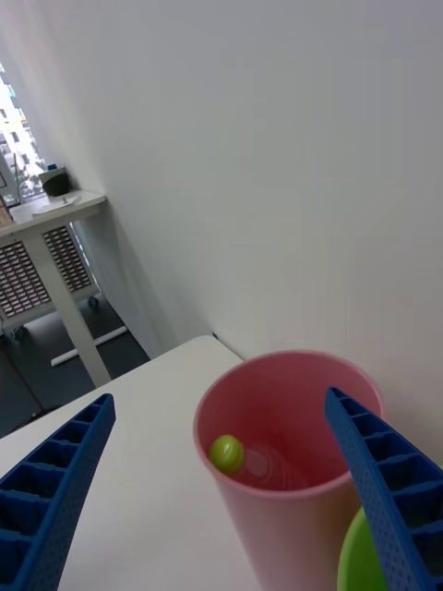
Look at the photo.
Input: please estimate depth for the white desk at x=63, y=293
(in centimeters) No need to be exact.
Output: The white desk at x=63, y=293 has a depth from the camera of 145 centimeters.
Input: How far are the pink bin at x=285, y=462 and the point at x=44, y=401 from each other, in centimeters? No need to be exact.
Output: distance from the pink bin at x=285, y=462 to the point at x=44, y=401 is roughly 218 centimeters
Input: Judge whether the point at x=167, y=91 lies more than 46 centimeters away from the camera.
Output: Yes.
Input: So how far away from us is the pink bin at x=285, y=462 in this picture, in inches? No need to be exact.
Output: The distance from the camera to the pink bin at x=285, y=462 is 17 inches.
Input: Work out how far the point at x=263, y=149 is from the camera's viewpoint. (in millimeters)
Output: The distance from the camera to the point at x=263, y=149 is 449 millimeters.
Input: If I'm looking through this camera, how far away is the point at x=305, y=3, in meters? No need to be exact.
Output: From where the picture was taken, the point at x=305, y=3 is about 0.32 meters away.
